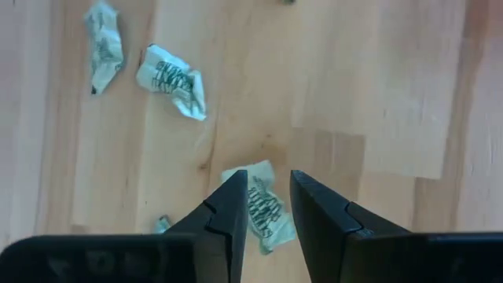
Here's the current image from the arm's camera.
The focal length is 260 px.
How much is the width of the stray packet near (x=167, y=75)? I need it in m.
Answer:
approx. 0.022 m
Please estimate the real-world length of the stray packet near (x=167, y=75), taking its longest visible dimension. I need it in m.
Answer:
approx. 0.044 m
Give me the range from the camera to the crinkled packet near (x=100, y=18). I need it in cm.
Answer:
approx. 14.9 cm
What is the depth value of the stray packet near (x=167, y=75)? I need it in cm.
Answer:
approx. 14.4 cm
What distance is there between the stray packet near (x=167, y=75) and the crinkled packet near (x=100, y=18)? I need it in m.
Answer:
approx. 0.055 m
